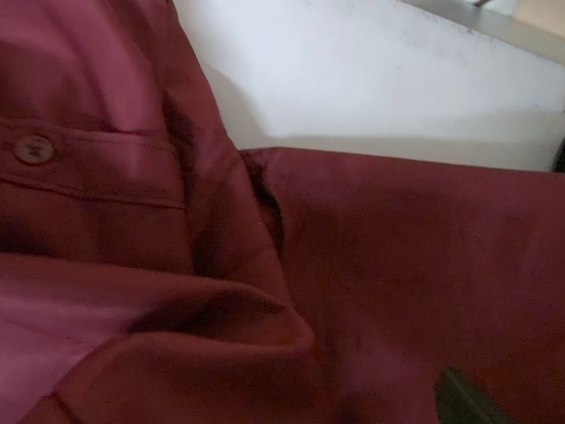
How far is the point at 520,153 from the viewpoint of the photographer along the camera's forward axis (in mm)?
183

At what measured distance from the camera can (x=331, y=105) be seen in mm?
185

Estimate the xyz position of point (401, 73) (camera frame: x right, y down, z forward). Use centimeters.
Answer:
(6.9, -7.6, 19.0)

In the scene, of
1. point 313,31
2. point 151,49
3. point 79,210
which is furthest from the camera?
point 313,31

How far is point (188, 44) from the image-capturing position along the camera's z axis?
18.4 cm

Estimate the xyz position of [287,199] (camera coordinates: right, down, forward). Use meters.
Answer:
(0.002, -0.006, 0.155)

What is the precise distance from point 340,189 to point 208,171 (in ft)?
0.207

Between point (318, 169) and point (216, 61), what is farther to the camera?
point (216, 61)

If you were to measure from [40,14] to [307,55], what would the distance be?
5.62 inches

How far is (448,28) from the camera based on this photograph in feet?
0.649

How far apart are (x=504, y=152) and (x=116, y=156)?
20.2 cm

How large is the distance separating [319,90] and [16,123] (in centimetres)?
15.0

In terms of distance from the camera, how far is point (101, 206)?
0.139m

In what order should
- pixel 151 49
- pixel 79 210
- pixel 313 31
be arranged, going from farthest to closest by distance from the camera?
pixel 313 31 → pixel 151 49 → pixel 79 210

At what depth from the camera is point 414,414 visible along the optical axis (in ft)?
0.429

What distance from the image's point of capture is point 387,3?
0.656ft

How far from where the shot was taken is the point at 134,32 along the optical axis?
17.0cm

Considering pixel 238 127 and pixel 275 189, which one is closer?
pixel 275 189

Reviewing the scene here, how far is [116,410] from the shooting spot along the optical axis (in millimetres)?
73

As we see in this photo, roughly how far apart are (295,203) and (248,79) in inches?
3.11

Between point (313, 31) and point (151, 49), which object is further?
point (313, 31)

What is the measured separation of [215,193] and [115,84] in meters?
0.072

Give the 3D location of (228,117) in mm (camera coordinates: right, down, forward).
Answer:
(-30, -50, 181)
